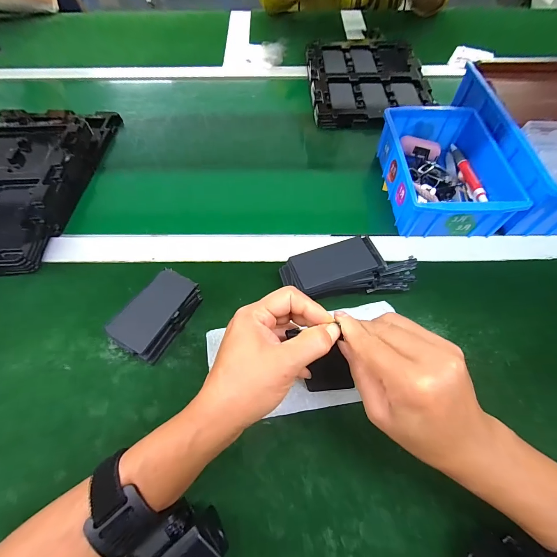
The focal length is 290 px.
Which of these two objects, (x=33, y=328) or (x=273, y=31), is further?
(x=273, y=31)

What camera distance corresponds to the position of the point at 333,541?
0.222 m

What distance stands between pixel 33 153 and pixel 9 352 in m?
0.312

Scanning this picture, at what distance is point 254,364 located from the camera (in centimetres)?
19.0

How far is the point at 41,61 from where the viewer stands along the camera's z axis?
0.648m

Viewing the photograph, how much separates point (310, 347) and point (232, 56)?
68.1 cm

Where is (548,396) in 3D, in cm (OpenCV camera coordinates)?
(26.6, 11.9, 29.1)

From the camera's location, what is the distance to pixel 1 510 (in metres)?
0.232

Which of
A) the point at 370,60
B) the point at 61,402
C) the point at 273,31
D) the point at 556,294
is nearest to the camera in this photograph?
the point at 61,402

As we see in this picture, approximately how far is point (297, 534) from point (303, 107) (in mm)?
601

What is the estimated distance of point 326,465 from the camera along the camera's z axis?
249 millimetres

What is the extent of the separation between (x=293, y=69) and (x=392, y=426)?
658 millimetres

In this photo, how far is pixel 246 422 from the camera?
188 millimetres

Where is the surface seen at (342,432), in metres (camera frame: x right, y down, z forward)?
(0.058, 0.142, 0.262)

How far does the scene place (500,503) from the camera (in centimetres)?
19.0

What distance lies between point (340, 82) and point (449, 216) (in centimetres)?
37.0

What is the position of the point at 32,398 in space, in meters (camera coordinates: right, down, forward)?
(-0.236, 0.116, 0.270)

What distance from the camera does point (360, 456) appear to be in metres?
0.253

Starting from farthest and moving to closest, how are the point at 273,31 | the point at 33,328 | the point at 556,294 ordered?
the point at 273,31, the point at 556,294, the point at 33,328

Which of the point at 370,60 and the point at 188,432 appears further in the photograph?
the point at 370,60

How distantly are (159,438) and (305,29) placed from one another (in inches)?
33.79

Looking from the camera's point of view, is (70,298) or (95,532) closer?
(95,532)

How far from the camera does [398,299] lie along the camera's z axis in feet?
1.097
